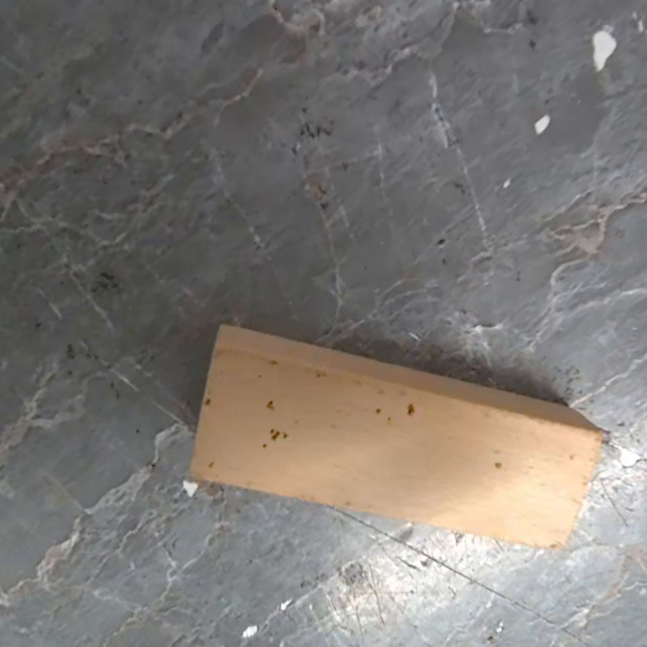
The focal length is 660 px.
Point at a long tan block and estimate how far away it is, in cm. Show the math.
Location: (342, 430)
Edge pixels: (204, 401), (590, 478)
Size in pixels = sqrt((590 - 204)^2 + (478 - 401)^2) = 394 px
Real size: about 7.4 cm
Distance = focal length * real size / size in pixels = 660 * 7.4 / 394 = 12.4 cm
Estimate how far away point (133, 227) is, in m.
0.121
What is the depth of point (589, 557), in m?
0.148
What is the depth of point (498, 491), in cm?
12.5
